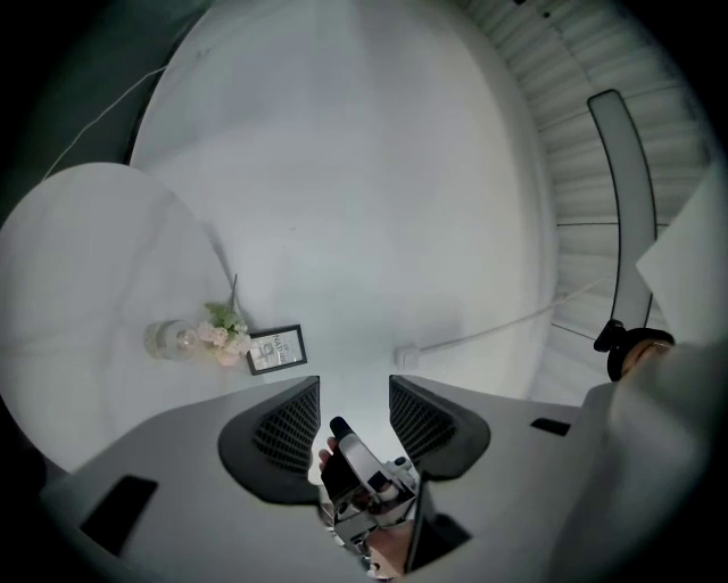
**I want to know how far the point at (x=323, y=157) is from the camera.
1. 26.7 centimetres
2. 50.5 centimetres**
2

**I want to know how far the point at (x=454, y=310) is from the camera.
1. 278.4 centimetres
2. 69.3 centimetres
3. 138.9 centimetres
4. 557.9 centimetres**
2

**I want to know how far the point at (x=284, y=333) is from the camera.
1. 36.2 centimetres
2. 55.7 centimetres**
2

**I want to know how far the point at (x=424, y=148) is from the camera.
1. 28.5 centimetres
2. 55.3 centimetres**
2

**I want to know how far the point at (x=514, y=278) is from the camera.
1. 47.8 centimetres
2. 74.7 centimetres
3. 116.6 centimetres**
2

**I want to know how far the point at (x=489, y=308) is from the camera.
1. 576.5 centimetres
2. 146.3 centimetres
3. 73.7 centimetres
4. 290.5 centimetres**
3

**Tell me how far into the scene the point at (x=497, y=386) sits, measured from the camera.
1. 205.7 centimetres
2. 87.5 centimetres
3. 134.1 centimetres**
2

